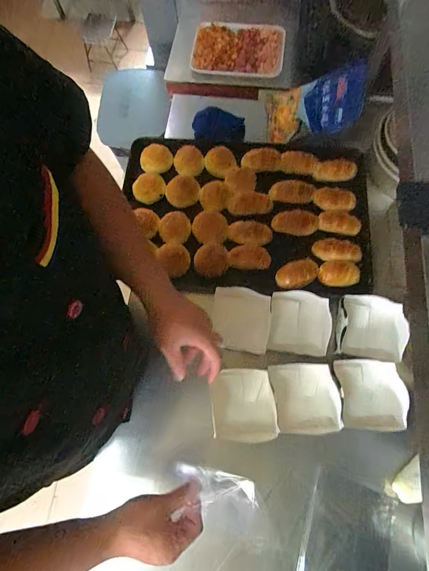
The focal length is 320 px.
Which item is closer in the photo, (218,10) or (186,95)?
(186,95)

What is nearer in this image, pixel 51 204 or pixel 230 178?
pixel 51 204

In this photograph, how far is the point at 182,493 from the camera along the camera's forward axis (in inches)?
17.60

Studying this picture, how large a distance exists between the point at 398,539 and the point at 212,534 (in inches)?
13.45

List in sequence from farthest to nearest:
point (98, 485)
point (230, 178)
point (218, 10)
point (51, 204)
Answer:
point (218, 10), point (230, 178), point (98, 485), point (51, 204)

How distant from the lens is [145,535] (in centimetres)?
41.2

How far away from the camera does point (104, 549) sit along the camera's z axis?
1.295ft

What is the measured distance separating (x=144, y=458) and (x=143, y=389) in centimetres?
13.7

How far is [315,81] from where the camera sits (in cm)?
79.0

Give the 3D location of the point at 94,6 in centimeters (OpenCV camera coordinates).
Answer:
(-75.1, -174.2, 198.3)

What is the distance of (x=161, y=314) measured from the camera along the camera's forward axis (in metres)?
0.460

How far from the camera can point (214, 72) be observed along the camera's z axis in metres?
0.892

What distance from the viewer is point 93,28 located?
199.5cm

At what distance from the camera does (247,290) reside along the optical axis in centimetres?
68.5

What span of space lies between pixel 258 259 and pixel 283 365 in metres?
0.242

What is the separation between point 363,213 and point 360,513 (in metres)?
0.616

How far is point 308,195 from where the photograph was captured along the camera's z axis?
757mm

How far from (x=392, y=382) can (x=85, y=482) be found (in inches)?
26.02

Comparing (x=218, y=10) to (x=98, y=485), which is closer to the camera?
(x=98, y=485)

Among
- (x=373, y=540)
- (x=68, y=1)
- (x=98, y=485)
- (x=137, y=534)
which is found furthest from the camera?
(x=68, y=1)

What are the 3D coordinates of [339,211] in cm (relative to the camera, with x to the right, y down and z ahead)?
(29.4, -17.4, 74.8)

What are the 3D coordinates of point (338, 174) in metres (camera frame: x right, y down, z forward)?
(0.304, -0.271, 0.776)

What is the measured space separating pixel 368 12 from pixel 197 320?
1.006 meters
